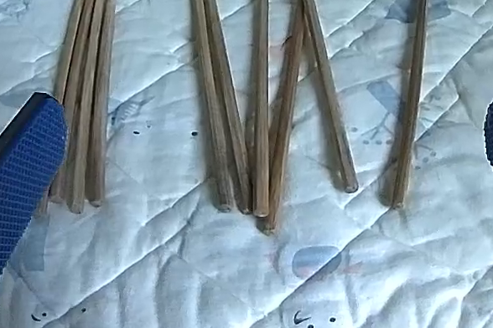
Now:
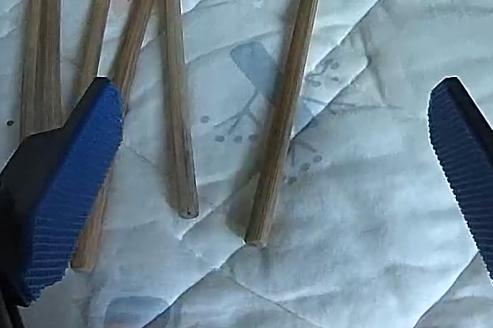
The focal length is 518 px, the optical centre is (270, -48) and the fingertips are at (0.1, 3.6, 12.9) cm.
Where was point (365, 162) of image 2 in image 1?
[464, 156]
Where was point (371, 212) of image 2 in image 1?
[471, 186]
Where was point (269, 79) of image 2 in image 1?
[396, 105]
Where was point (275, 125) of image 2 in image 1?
[404, 133]
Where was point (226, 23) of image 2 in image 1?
[360, 68]
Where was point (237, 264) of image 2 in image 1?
[384, 223]
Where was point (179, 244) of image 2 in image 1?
[342, 212]
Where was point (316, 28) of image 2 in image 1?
[424, 73]
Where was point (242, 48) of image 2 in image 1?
[375, 85]
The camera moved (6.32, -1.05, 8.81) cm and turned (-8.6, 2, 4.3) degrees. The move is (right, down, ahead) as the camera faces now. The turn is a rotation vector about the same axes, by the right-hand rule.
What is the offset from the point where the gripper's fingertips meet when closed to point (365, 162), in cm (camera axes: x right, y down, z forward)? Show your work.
Match in image 1: (464, 156)
Lens distortion: too large to triangulate
Estimated depth ≈ 16.0 cm
Right of the camera ≈ 3.1 cm
Down from the camera ≈ 7.0 cm
Offset = (right, down, depth) - fingertips = (3.1, 7.0, 16.0) - (0.1, 3.6, 12.9) = (3.0, 3.4, 3.1) cm
Is that point where the fingertips would close? no
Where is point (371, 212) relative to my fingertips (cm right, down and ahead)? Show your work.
Match in image 1: (471, 186)
Lens distortion: too large to triangulate
Estimated depth ≈ 14.6 cm
Right of the camera ≈ 3.2 cm
Down from the camera ≈ 8.2 cm
Offset = (right, down, depth) - fingertips = (3.2, 8.2, 14.6) - (0.1, 3.6, 12.9) = (3.1, 4.6, 1.7) cm
Is that point where the fingertips would close? no
